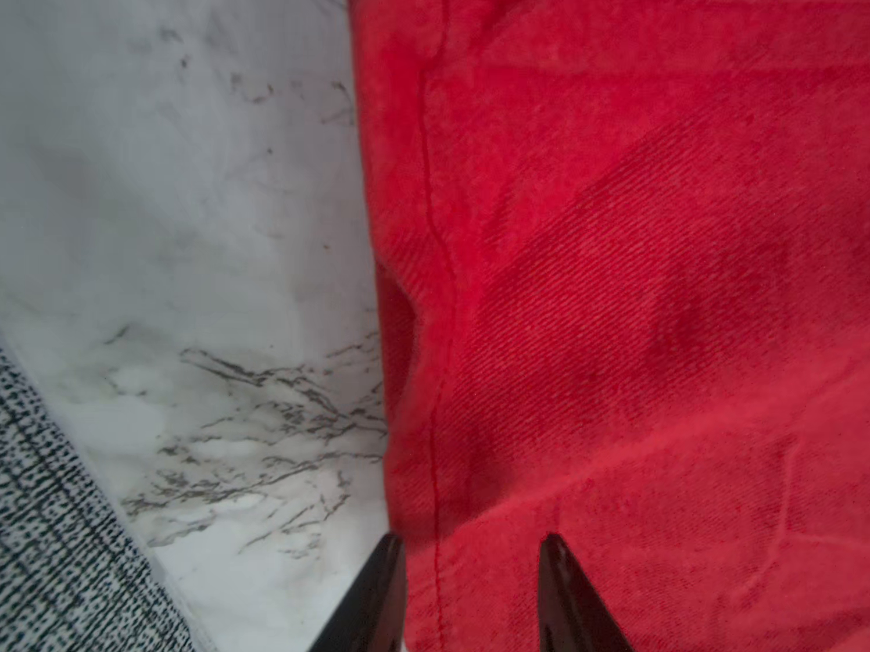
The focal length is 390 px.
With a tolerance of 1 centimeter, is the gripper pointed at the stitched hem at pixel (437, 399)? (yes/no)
no
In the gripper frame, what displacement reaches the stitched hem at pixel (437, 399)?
left: 0.7 cm; up: 2.7 cm; forward: 2.2 cm
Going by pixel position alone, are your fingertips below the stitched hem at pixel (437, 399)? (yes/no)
yes
